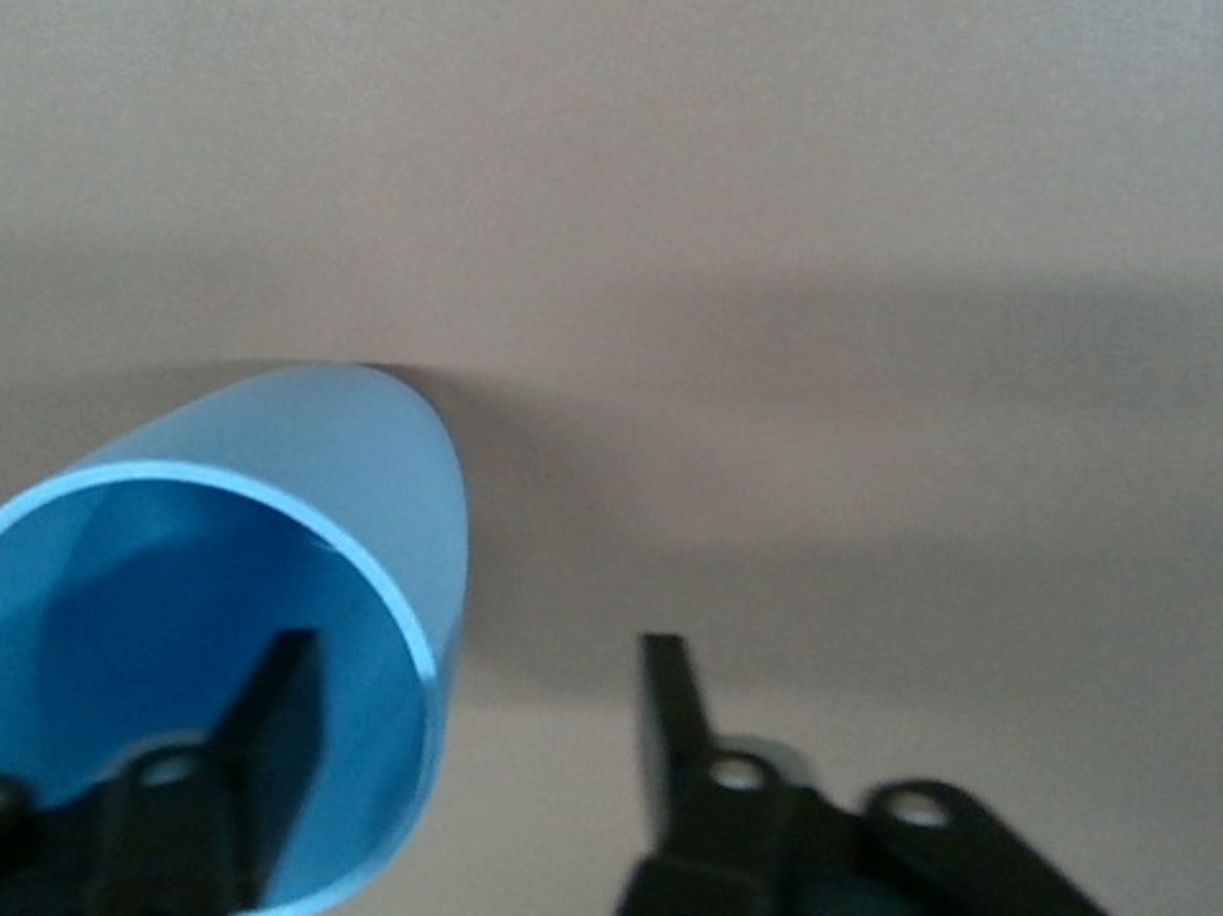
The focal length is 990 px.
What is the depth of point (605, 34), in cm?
22.2
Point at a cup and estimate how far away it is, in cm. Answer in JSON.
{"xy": [103, 615], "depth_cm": 19.0}
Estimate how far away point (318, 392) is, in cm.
19.8
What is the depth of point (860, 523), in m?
0.245
